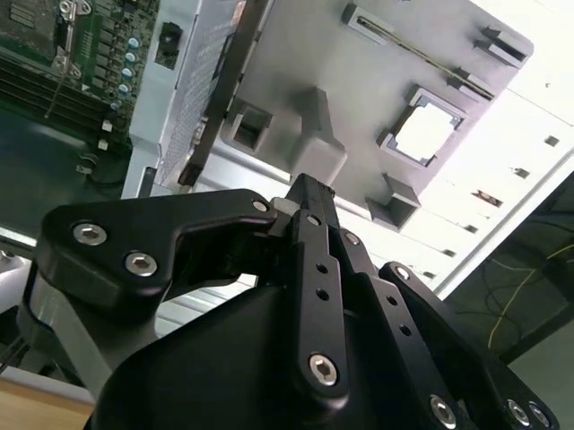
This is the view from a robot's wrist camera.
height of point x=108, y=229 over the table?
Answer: ~0.277 metres.
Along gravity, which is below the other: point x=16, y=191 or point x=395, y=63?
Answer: Point x=395, y=63.
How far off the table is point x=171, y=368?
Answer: ~0.304 metres.
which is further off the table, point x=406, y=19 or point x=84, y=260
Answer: Point x=84, y=260.
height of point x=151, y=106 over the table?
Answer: ~0.163 metres.
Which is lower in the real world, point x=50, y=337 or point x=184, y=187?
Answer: Point x=184, y=187.
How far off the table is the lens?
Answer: ~0.339 metres.
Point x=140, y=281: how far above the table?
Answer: ~0.289 metres.
